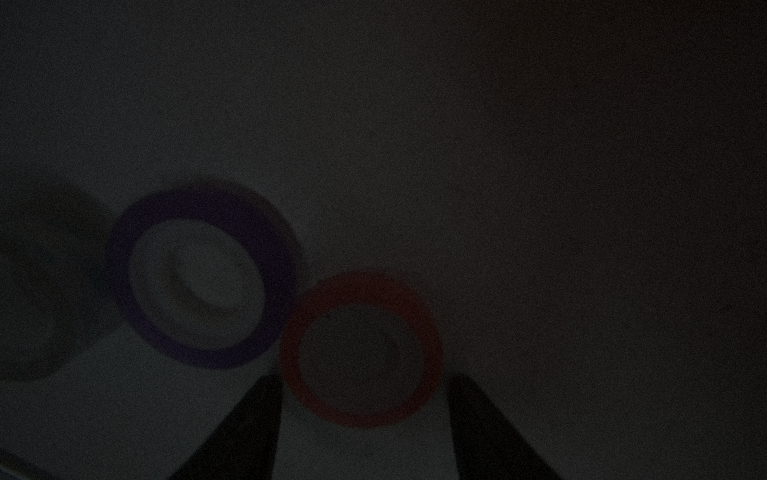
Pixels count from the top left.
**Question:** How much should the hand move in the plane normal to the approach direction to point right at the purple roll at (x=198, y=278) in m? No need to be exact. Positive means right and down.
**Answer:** [-0.06, -0.04]

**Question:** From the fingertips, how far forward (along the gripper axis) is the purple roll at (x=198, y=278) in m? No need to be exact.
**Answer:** 0.01

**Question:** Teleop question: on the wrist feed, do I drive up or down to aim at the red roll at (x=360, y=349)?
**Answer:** up

